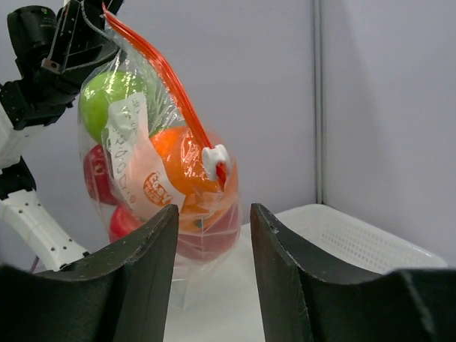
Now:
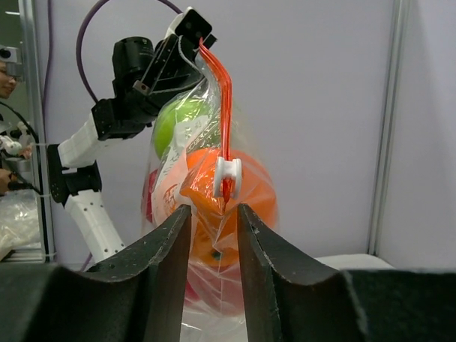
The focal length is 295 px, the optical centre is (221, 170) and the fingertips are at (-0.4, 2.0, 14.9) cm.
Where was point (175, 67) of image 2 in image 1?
[85, 38]
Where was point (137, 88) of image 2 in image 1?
[47, 67]
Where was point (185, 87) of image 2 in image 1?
[101, 59]
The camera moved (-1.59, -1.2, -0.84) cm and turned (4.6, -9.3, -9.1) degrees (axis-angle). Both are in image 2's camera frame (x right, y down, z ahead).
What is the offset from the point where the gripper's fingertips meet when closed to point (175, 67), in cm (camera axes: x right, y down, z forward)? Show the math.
Same point in image 1: (85, 38)
Lens distortion: small, but there's too little parallax to triangulate reliably
Depth by eye ~ 36.1 cm
Right of the camera = (x - centre x) * depth / focal length = (175 - 221) * 36.1 / 295 = -5.6 cm
Down from the camera = (y - centre y) * depth / focal length = (67 - 170) * 36.1 / 295 = -12.6 cm
Offset = (right, down, depth) - fingertips = (-5.6, -12.6, 36.1) - (-0.4, 2.0, 14.9) = (-5.2, -14.6, 21.2) cm
Between the fingers? no
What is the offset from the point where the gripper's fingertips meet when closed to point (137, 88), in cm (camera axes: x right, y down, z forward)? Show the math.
Same point in image 1: (47, 67)
Lens distortion: too large to triangulate
Depth by eye ~ 34.3 cm
Right of the camera = (x - centre x) * depth / focal length = (137 - 221) * 34.3 / 295 = -9.8 cm
Down from the camera = (y - centre y) * depth / focal length = (88 - 170) * 34.3 / 295 = -9.5 cm
Offset = (right, down, depth) - fingertips = (-9.8, -9.5, 34.3) - (-0.4, 2.0, 14.9) = (-9.4, -11.5, 19.4) cm
Between the fingers? no
